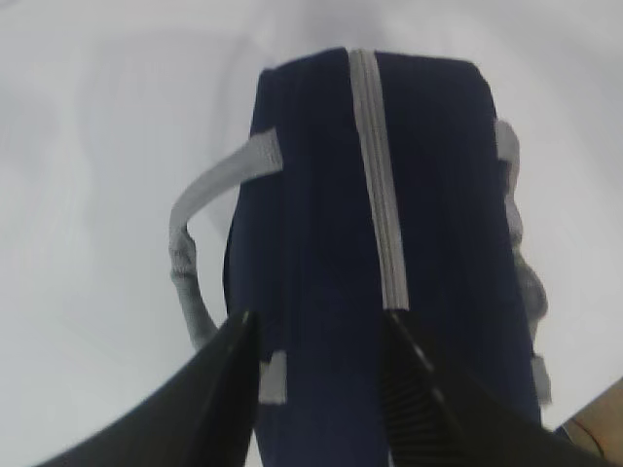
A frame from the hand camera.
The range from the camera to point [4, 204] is 15.0 inches.
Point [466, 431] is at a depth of 2.7 inches.
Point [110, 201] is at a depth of 15.3 inches.
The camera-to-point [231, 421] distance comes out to 3.4 inches.
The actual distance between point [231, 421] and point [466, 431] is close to 1.6 inches.
